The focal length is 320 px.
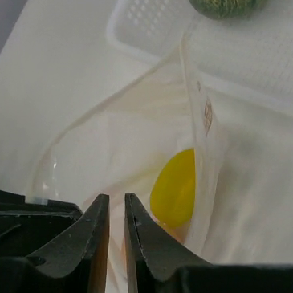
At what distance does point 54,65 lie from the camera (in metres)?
0.60

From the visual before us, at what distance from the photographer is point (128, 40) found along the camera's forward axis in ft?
1.37

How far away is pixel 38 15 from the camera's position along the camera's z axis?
66.2 centimetres

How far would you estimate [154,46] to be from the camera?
47.0cm

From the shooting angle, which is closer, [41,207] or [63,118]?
[41,207]

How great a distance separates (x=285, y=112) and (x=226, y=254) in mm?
181

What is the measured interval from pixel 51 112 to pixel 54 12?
0.23 metres

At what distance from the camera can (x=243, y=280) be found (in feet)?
0.11

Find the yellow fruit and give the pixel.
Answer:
(177, 187)

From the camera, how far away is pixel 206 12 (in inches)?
15.57

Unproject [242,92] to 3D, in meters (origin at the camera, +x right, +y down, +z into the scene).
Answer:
(0.092, -0.052, 0.310)

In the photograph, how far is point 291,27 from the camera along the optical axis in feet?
1.33

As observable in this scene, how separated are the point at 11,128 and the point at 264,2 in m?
0.48

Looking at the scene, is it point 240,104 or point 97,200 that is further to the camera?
point 240,104

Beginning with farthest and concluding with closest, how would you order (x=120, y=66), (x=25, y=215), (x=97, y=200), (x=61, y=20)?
1. (x=61, y=20)
2. (x=120, y=66)
3. (x=25, y=215)
4. (x=97, y=200)

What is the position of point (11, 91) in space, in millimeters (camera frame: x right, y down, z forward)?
(-281, -116, 639)

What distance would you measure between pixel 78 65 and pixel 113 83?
0.10 meters

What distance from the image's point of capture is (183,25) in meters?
0.48
